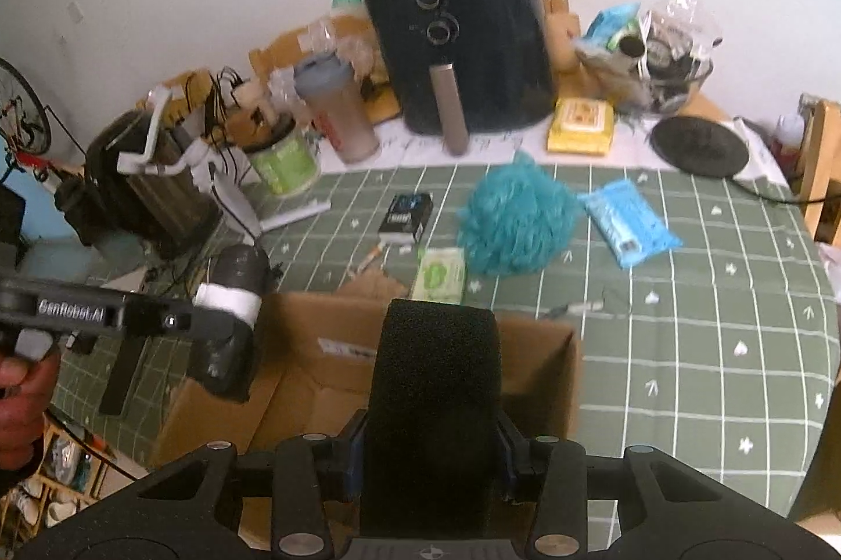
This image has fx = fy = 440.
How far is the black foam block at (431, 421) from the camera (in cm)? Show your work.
Real span ≈ 3.7 cm
Opposite edges: (367, 417), (496, 426)
Apparent span = √((496 − 367)² + (426 − 417)²) = 129 px
Distance from the camera = focal length × real span / apparent span = 440 × 3.7 / 129 = 12.6 cm
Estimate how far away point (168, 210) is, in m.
0.644
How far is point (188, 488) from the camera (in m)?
0.072
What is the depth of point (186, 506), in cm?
6.1
